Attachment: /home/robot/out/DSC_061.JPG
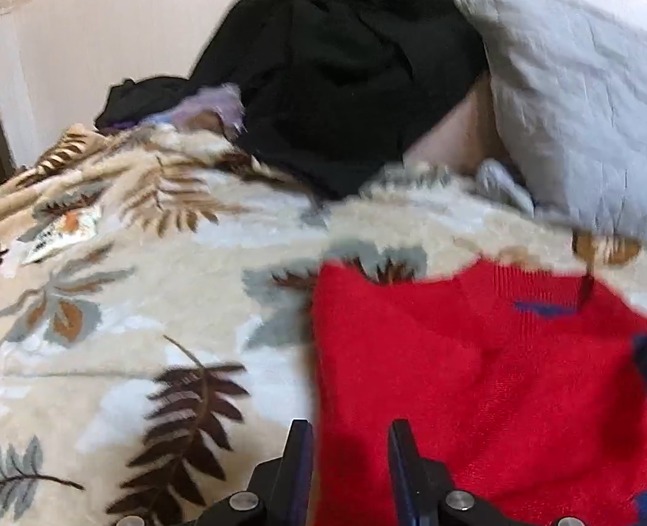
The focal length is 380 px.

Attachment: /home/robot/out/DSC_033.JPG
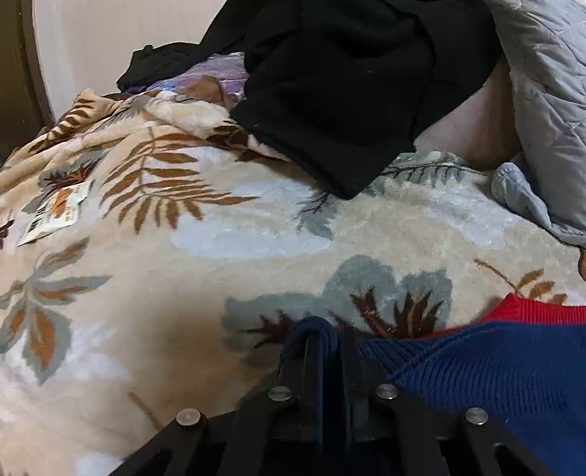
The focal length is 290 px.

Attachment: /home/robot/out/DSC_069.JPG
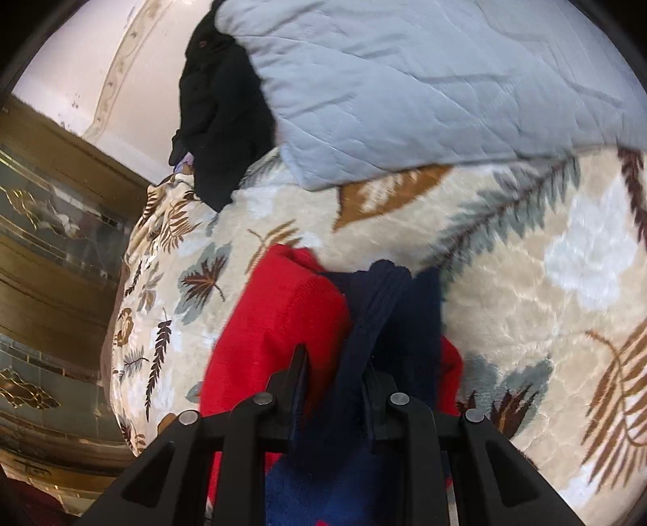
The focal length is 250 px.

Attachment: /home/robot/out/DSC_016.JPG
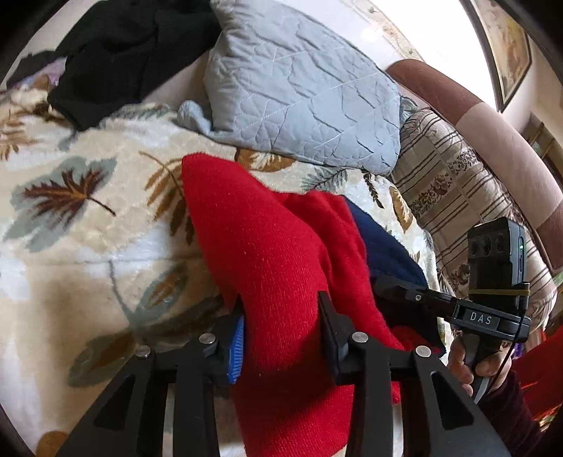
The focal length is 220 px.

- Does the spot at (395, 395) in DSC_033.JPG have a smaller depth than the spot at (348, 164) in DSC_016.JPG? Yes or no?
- yes
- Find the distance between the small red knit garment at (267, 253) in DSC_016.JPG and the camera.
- 110 millimetres
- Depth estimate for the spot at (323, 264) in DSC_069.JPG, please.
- 249 millimetres
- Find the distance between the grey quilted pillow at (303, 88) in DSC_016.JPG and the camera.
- 307 millimetres
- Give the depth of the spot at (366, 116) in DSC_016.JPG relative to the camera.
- 425 millimetres
